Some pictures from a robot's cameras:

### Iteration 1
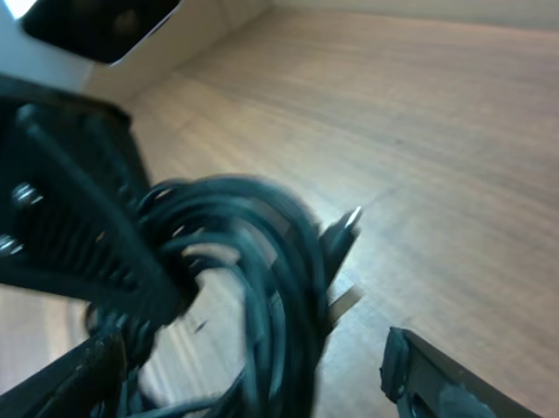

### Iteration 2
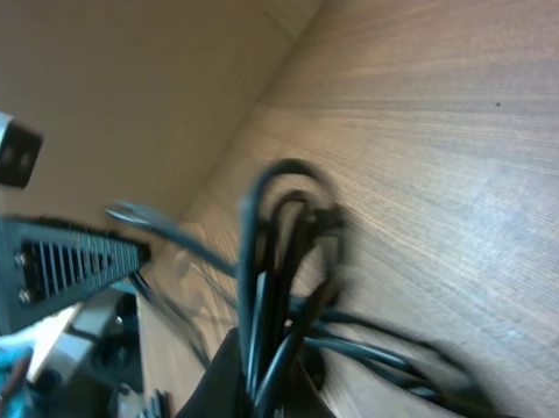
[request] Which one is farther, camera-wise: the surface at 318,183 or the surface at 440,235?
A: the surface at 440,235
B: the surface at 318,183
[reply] B
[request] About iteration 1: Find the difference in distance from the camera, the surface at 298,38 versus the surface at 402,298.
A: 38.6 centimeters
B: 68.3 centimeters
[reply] A
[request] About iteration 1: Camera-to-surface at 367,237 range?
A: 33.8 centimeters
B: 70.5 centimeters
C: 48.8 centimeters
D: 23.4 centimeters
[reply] A
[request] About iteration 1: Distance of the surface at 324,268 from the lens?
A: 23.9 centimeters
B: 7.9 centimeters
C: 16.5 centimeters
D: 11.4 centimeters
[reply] D
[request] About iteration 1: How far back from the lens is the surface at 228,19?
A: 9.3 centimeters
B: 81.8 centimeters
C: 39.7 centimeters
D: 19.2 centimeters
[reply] B
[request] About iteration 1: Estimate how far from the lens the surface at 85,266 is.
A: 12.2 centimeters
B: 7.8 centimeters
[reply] A
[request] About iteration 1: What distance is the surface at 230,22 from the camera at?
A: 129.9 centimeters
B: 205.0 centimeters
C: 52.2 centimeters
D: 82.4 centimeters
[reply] D
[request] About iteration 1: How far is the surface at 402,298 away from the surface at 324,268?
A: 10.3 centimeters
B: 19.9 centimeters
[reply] B
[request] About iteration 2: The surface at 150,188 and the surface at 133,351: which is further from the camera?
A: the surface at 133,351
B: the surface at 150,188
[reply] A
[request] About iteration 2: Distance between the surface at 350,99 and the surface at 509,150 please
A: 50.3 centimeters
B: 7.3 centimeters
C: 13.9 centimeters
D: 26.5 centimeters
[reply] D
